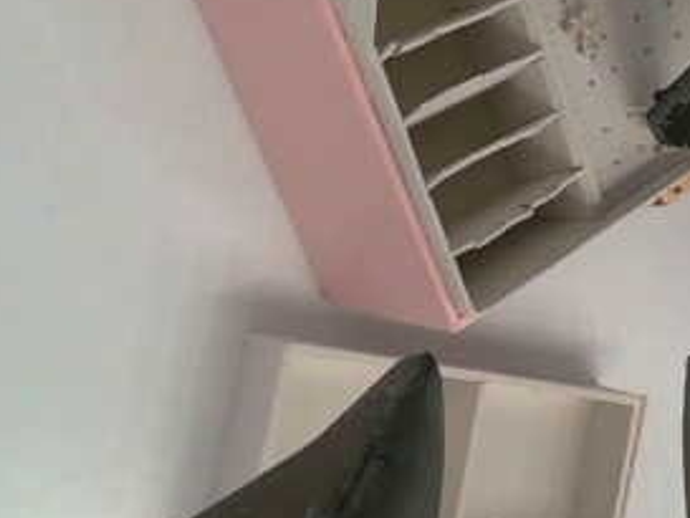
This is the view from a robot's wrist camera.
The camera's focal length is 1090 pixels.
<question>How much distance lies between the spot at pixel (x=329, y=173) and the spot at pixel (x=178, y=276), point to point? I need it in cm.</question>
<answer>6.3 centimeters</answer>
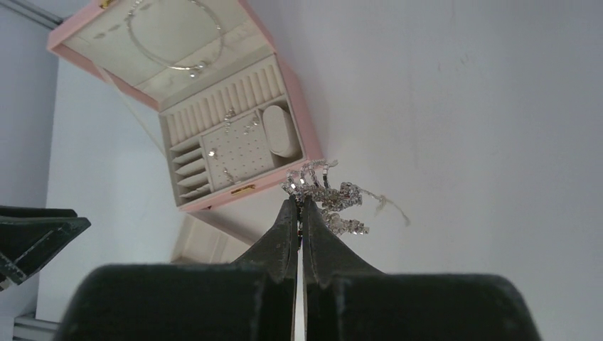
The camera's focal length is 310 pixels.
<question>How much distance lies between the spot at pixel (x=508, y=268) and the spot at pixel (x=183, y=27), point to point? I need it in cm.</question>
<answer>52.5 centimeters</answer>
